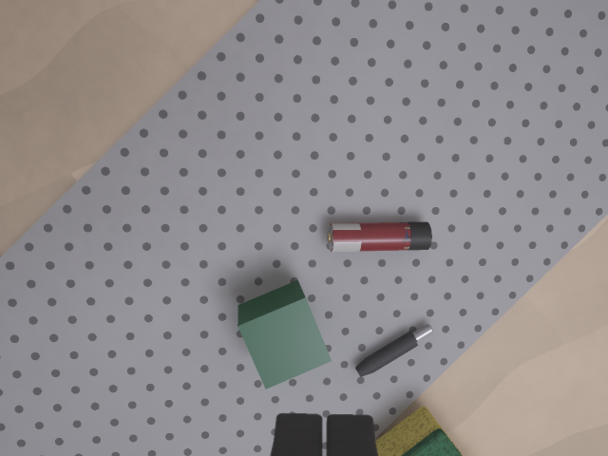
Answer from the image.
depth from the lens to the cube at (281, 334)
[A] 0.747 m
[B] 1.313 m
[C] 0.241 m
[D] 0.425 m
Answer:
C
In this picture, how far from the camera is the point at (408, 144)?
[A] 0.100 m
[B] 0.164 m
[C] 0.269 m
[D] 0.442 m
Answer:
C
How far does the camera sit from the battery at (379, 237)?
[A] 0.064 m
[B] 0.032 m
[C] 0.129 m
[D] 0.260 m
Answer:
D
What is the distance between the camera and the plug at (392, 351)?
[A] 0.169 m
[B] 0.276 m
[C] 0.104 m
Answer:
B
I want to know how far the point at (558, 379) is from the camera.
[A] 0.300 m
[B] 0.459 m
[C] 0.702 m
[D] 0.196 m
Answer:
A
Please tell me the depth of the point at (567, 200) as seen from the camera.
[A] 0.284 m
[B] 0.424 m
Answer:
A
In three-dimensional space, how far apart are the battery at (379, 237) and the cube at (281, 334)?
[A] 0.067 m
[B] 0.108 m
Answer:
A
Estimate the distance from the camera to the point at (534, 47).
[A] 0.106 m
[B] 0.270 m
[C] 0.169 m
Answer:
B
